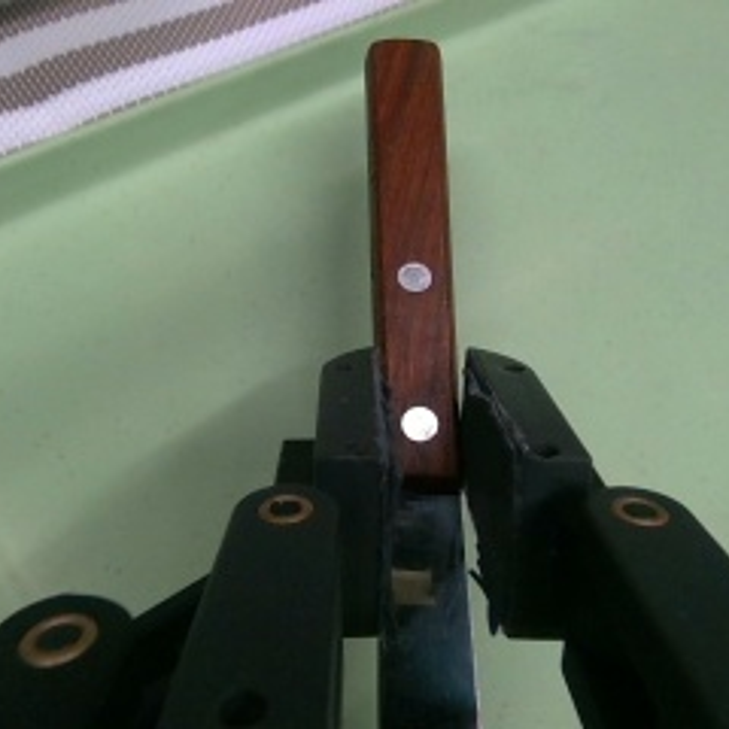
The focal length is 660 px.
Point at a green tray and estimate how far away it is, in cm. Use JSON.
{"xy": [727, 159], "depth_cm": 18.9}
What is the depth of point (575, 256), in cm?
16.2
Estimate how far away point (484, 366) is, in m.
0.10
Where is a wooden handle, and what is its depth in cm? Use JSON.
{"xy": [402, 68], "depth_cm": 12.0}
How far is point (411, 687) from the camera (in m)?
0.08
